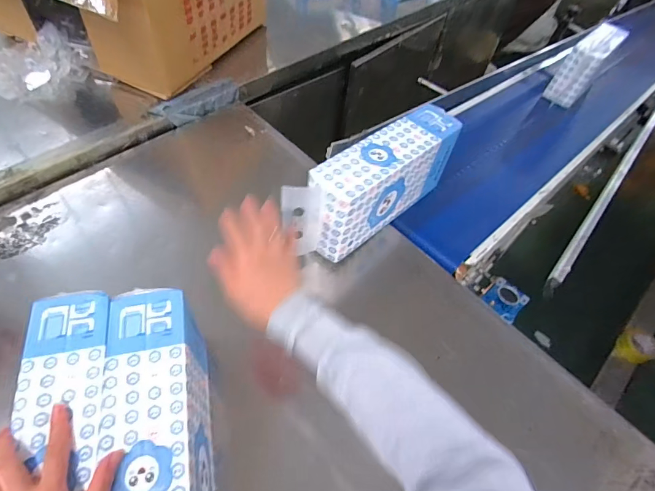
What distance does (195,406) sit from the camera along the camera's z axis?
0.46 m

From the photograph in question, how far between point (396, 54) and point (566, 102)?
0.54m

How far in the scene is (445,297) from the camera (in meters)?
0.67

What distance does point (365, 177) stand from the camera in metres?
0.61

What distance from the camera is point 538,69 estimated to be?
130.8cm

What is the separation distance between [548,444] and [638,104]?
1.25 m

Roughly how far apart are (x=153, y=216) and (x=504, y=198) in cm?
75.7

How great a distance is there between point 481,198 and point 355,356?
2.112ft

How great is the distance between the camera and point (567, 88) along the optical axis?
1156 mm

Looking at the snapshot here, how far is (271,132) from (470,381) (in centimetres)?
65.9

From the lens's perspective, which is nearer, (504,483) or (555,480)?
(504,483)

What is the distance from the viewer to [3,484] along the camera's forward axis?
0.35 metres

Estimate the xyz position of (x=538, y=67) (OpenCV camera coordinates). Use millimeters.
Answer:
(706, -597, 1312)

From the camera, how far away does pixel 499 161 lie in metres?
0.99

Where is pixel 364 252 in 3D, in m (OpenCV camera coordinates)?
(0.072, 0.014, 0.761)

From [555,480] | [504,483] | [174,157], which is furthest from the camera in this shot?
[174,157]

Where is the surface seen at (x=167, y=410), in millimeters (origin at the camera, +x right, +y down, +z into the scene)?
(-172, 178, 413)

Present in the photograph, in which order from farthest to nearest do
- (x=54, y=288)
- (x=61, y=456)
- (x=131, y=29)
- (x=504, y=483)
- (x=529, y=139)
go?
1. (x=529, y=139)
2. (x=131, y=29)
3. (x=54, y=288)
4. (x=61, y=456)
5. (x=504, y=483)

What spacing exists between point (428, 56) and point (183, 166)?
105.3 centimetres

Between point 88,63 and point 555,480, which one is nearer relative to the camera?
point 555,480

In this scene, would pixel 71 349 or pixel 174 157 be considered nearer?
pixel 71 349

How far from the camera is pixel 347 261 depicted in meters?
0.74

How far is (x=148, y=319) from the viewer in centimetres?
46.8
